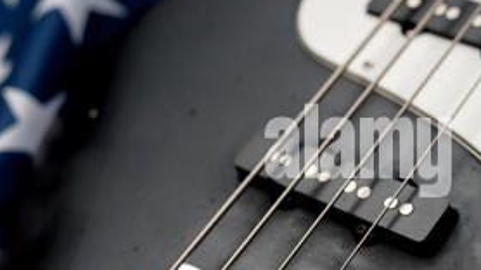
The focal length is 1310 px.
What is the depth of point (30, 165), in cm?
60.7
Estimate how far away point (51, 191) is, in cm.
58.6
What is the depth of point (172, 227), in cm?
54.4
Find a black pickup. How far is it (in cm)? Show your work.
Pixel: (355, 201)
Endpoints: (239, 156), (447, 232)
Size in the image = √((447 - 239)² + (232 - 156)²) = 221 px
Actual size ≈ 8.7 cm
Depth = focal length × actual size / size in the image = 1310 × 8.7 / 221 = 51.6 cm
